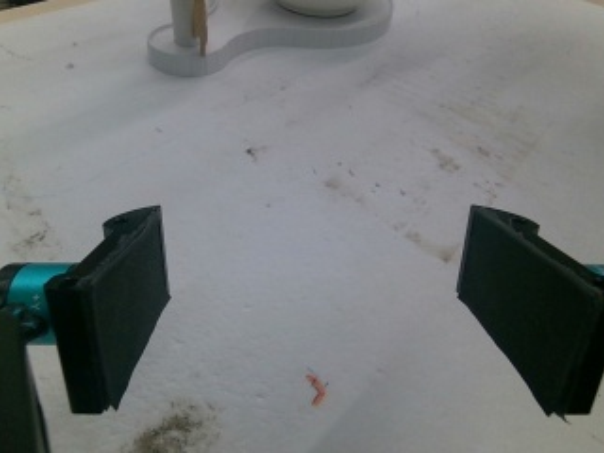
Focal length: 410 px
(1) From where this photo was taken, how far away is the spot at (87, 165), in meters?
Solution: 0.213 meters.
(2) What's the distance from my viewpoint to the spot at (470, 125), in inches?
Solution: I'd estimate 11.3 inches.
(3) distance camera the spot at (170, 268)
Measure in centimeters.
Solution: I'd estimate 17.6 centimeters.
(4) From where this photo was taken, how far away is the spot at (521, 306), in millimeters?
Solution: I'd say 87 millimeters.
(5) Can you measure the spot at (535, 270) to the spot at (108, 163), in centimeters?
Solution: approx 20.6 centimeters
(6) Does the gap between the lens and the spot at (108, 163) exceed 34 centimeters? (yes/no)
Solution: no
